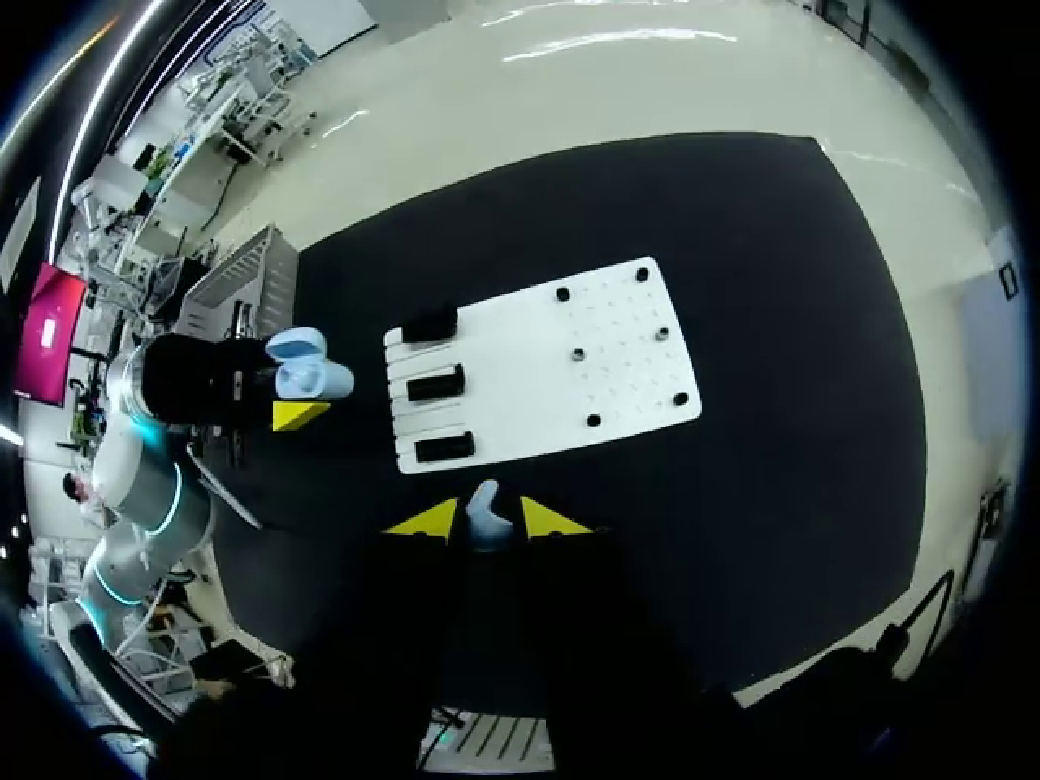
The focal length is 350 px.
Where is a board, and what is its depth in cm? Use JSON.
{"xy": [553, 366], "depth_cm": 31.1}
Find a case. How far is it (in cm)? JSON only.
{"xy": [306, 366], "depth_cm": 18.3}
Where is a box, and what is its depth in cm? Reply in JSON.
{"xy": [246, 285], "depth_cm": 49.7}
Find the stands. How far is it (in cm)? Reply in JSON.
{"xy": [436, 385], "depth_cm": 31.6}
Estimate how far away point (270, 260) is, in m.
0.388
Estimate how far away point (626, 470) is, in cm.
28.2
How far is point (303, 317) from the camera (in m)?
0.426
